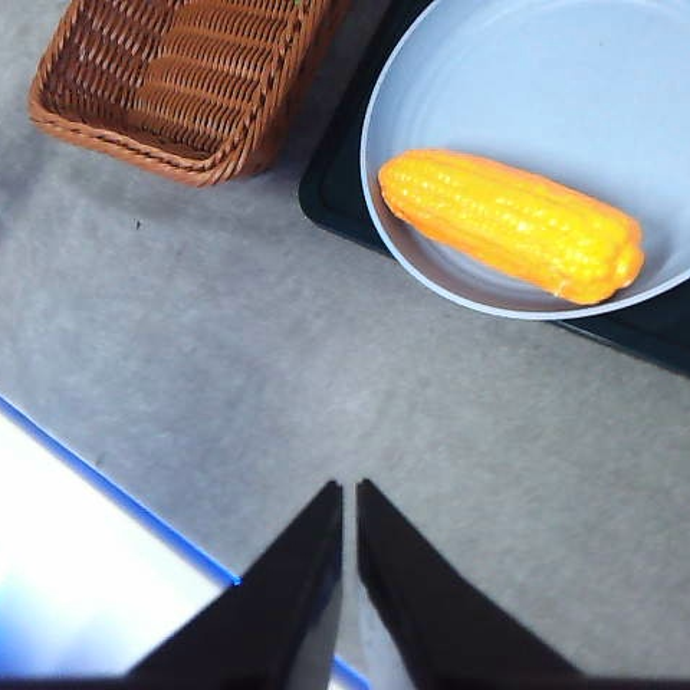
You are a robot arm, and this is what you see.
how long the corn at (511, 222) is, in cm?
13.2 centimeters
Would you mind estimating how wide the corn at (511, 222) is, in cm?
4.5 centimeters
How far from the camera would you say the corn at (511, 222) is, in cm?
28.6 centimeters
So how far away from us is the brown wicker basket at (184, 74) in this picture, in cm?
44.7 centimeters
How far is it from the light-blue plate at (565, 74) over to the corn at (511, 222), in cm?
10.6 centimeters
